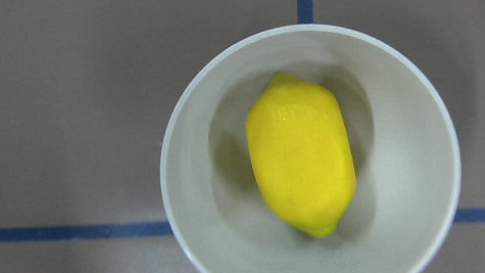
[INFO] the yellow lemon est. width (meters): 0.059
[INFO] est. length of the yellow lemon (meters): 0.103
